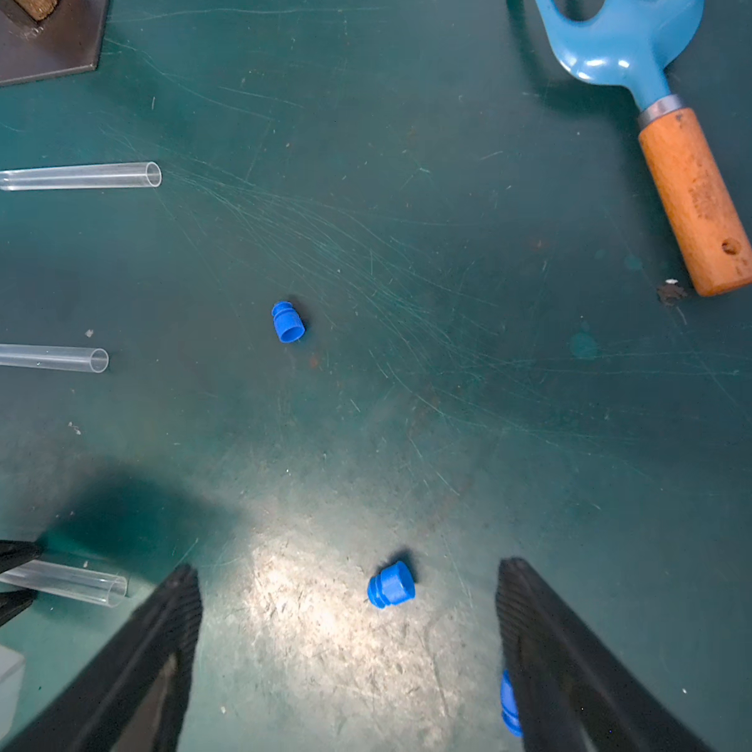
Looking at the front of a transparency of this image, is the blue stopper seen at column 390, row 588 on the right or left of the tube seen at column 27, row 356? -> right
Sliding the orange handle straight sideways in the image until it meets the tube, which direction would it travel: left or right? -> left
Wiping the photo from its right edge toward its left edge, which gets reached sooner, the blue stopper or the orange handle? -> the orange handle
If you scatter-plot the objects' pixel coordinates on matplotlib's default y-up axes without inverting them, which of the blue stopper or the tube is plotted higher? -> the blue stopper
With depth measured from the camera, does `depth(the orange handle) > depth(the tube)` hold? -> no
